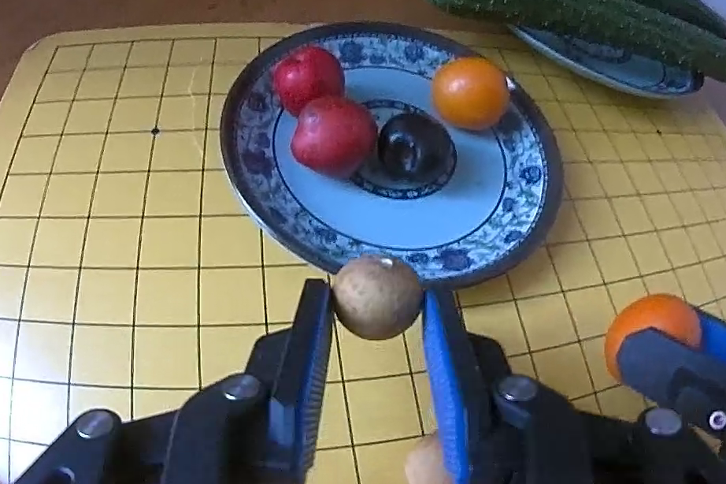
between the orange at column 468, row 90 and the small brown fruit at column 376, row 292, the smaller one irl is the small brown fruit.
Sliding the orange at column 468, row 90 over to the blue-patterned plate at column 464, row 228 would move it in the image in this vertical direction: down.
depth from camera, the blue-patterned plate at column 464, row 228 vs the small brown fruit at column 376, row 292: farther
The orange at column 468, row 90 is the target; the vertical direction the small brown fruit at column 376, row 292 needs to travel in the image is up.
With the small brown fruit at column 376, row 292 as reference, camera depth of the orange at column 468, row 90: farther.
